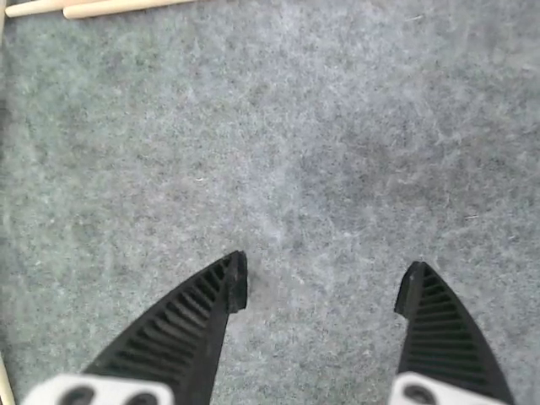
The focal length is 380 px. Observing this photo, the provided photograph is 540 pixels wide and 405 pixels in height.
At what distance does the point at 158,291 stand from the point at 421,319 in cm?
13.9

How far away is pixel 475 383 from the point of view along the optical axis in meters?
0.079

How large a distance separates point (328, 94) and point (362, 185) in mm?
46

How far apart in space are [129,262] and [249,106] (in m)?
0.100

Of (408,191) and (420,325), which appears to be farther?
(408,191)

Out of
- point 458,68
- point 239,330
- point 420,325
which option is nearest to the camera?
point 420,325

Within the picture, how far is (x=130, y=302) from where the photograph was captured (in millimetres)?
199

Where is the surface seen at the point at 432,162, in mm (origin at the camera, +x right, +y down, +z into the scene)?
(72, -19, 178)

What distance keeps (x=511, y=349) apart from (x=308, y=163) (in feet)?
0.440

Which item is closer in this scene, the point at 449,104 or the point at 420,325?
the point at 420,325

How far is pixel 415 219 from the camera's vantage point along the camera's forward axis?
0.182m

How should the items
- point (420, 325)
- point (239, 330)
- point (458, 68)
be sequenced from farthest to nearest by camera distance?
point (239, 330) > point (458, 68) > point (420, 325)

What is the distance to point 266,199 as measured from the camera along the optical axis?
0.187 metres

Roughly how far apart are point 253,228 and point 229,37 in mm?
92

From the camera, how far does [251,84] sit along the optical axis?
0.595 ft

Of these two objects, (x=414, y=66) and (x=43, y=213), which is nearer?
(x=414, y=66)

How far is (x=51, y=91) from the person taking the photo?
190 millimetres

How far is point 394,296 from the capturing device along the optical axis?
0.186 metres

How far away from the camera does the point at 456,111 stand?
17.5 cm

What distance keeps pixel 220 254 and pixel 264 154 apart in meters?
0.055

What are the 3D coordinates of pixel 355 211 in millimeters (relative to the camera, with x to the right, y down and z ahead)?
(38, 4, 184)

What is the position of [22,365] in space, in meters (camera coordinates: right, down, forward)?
(-0.141, 0.090, 0.208)

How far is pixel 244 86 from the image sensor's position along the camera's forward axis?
0.182 meters
